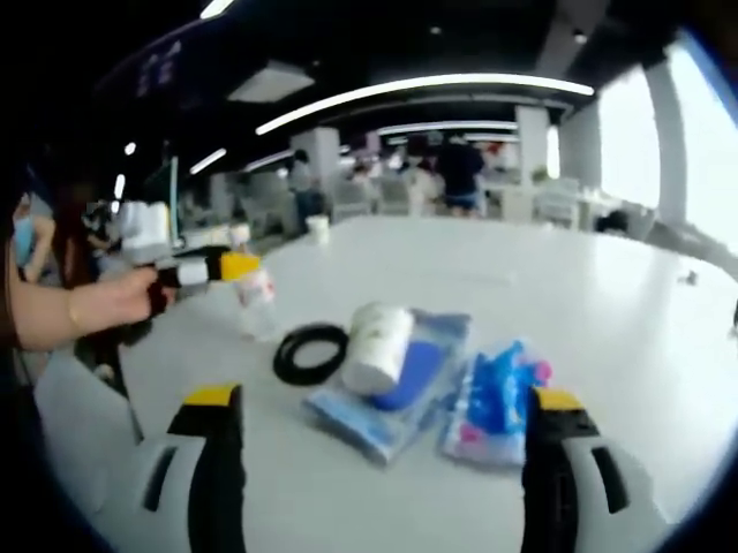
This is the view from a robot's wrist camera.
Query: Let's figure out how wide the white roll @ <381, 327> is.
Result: 5.5 cm
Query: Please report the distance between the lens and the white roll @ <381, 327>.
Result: Somewhere near 23.8 cm.
